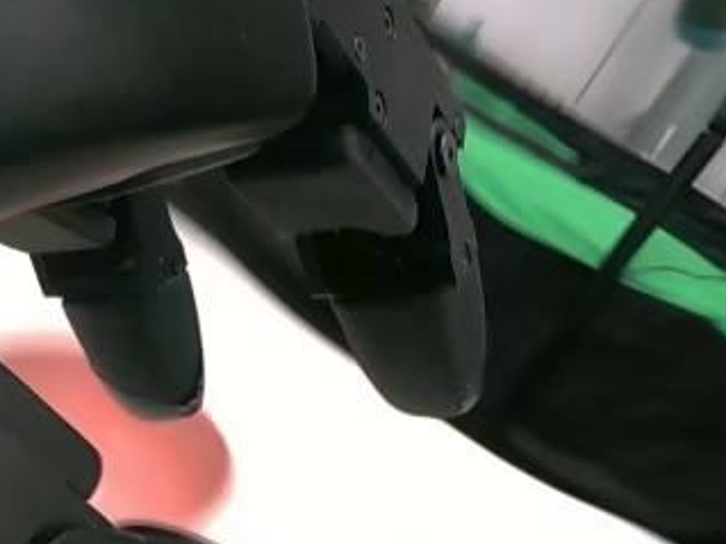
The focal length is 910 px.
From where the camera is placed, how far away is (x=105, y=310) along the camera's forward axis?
14.7 centimetres

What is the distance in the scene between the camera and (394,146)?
0.412 feet

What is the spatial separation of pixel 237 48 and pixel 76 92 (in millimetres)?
21

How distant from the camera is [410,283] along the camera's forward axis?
0.465ft

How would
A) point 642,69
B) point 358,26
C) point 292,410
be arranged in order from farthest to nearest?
point 642,69
point 292,410
point 358,26

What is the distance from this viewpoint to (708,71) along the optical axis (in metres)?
1.765

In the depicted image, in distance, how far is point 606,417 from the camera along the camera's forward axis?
3.160ft

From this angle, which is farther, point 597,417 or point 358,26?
point 597,417

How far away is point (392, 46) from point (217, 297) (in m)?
0.482

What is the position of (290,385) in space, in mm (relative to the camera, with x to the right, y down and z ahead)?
(-45, 71, 554)

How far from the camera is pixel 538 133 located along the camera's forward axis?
1205 mm

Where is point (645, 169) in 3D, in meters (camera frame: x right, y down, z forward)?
(0.405, -0.146, 1.328)

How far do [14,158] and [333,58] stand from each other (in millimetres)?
58

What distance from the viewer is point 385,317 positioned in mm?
144

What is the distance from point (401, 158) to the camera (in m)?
0.127

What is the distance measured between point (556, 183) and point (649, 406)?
10.15 inches

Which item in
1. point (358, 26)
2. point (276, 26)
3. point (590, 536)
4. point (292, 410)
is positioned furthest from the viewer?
point (590, 536)

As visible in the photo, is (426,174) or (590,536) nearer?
(426,174)

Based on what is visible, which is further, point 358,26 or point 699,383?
point 699,383

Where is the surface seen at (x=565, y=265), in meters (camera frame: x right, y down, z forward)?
(0.212, -0.006, 0.958)

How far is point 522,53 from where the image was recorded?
209.1 cm

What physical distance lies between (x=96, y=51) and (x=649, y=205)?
890 mm

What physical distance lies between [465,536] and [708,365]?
509 millimetres
